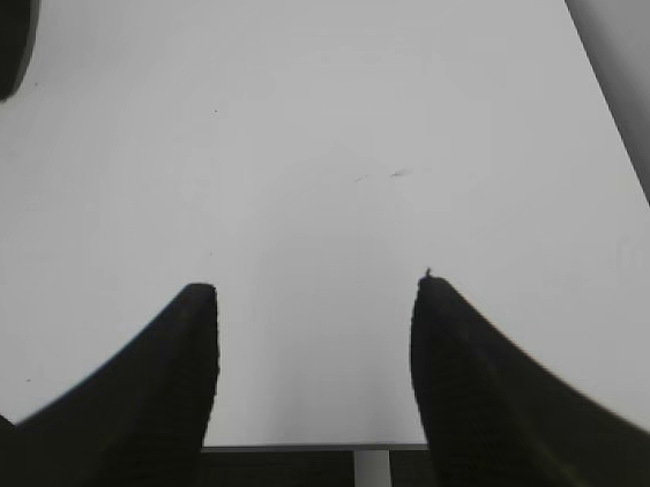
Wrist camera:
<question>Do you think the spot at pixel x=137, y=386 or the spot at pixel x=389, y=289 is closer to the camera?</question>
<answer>The spot at pixel x=137, y=386</answer>
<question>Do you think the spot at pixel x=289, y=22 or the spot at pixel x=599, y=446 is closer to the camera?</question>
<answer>The spot at pixel x=599, y=446</answer>
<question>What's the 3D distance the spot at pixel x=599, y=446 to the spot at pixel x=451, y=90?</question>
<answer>279 millimetres</answer>
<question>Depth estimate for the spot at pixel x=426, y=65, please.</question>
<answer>328 millimetres</answer>
